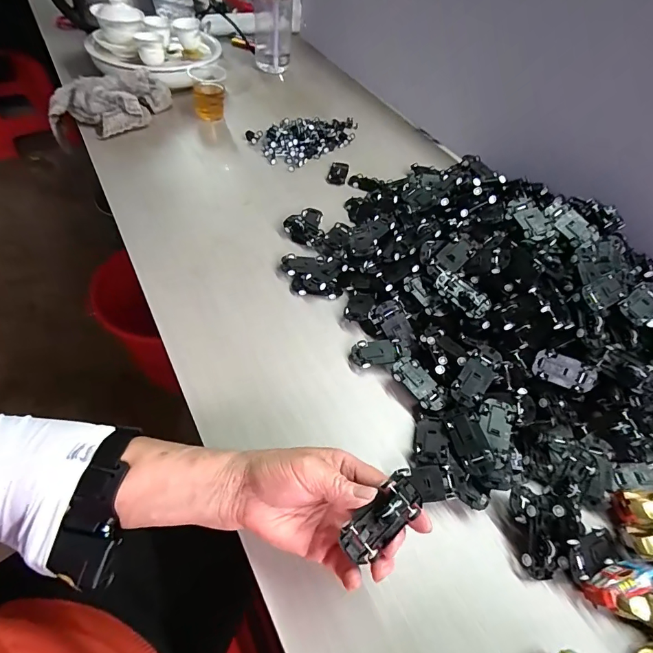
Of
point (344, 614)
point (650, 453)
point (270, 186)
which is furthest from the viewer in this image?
point (270, 186)

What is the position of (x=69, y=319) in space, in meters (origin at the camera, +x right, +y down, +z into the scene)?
(-0.861, -0.022, 1.304)

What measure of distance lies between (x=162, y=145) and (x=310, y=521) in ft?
2.126

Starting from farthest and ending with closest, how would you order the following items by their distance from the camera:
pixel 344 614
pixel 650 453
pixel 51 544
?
pixel 650 453
pixel 344 614
pixel 51 544

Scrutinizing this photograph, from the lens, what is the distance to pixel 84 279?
1.318 meters

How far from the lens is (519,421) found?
37.7 cm

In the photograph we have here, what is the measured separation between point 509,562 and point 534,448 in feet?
0.357

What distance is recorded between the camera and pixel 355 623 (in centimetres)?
30.2

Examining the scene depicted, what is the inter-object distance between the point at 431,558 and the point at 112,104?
2.538ft

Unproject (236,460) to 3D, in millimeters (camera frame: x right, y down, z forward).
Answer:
(-71, 106, 308)

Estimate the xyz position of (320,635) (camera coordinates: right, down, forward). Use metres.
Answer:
(-0.004, 0.234, 0.294)

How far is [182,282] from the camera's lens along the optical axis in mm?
482

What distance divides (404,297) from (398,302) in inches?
0.59

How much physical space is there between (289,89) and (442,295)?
0.707m

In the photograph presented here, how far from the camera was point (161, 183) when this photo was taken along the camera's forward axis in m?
0.610

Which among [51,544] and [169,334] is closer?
[51,544]

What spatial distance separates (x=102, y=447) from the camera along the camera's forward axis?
0.299 m

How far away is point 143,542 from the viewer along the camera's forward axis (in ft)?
1.530

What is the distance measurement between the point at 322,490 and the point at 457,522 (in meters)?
0.153

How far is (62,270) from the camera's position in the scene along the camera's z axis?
132.3cm

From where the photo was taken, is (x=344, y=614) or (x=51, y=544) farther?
(x=344, y=614)

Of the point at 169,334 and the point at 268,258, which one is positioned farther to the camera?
the point at 268,258

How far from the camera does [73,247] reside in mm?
1400
